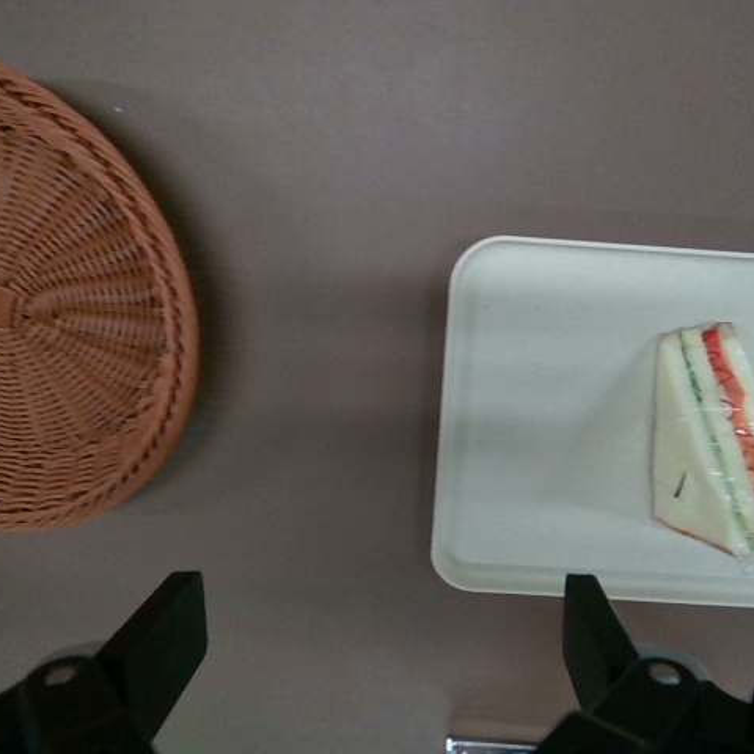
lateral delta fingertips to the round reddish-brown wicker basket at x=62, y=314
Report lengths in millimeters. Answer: From here, 233 millimeters left.
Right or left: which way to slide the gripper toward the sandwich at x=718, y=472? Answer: Hmm, right.
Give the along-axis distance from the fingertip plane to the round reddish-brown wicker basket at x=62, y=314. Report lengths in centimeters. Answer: 25.1 centimeters more.
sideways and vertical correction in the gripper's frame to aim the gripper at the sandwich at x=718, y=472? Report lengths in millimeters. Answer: Go 179 millimeters right and 30 millimeters down.
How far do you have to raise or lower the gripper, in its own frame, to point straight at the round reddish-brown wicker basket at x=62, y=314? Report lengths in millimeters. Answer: The gripper should go 58 millimeters up.
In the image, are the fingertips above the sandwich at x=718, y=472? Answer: No.
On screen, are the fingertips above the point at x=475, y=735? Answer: Yes.
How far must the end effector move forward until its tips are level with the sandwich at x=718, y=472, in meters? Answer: Something like 0.189 meters.
